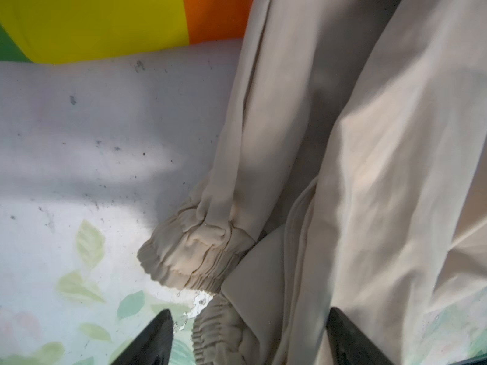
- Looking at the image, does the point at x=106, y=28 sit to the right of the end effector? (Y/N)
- N.
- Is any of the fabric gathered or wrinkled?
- Yes, it is.
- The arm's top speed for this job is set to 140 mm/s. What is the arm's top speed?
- 140 mm/s
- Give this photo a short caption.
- Beige garment on a leaf-print surface
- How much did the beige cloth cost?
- I can't tell its price from the photo.
